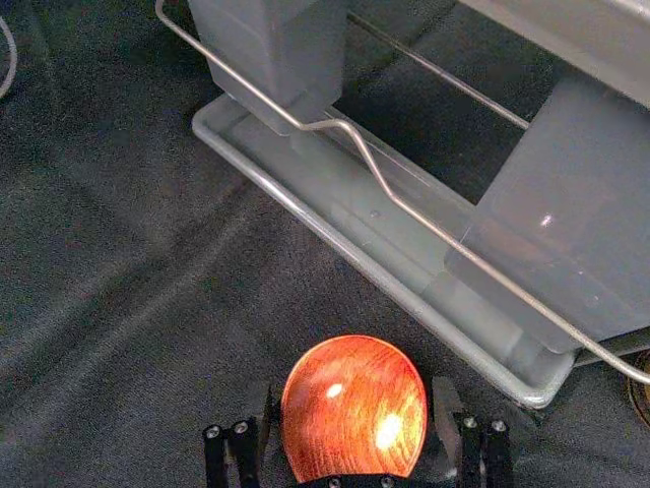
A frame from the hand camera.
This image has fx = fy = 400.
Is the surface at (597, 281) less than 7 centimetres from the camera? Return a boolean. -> false
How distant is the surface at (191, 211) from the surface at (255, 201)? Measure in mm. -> 37 millimetres
